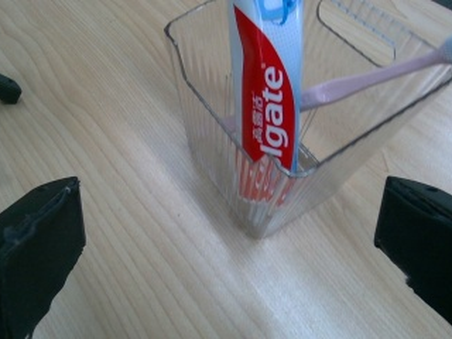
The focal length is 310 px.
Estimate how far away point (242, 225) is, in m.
0.218
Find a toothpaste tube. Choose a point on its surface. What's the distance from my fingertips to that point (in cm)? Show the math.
Where the fingertips would meet: at (225, 187), depth ≈ 11.2 cm
Toothpaste tube: at (264, 20), depth ≈ 14.6 cm
Ahead = object depth - fingertip depth = 14.6 - 11.2 = 3.4 cm
Right of the fingertips ≈ 2.2 cm
Down from the fingertips ≈ -7.8 cm
Distance = sqrt(ahead^2 + right^2 + down^2) = sqrt(3.4^2 + 2.2^2 + (-7.8)^2) = 8.8 cm
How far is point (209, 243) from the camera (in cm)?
21.2
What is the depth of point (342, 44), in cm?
17.0
